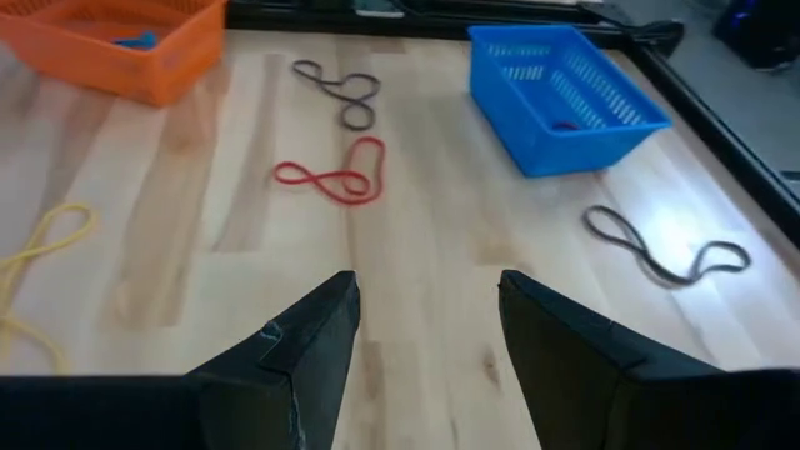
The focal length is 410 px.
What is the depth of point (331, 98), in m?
0.367
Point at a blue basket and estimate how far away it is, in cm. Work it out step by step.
Location: (548, 86)
Edge pixels: (494, 129), (603, 53)
Span in the image = sqrt((603 - 494)**2 + (129 - 53)**2) = 133 px
Physical span ~ 12.2 cm
Depth = focal length * physical span / span in the image = 410 * 12.2 / 133 = 37.6 cm
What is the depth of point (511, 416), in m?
0.214
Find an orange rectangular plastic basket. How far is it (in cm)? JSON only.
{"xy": [59, 33], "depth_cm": 28.8}
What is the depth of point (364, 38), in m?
0.441
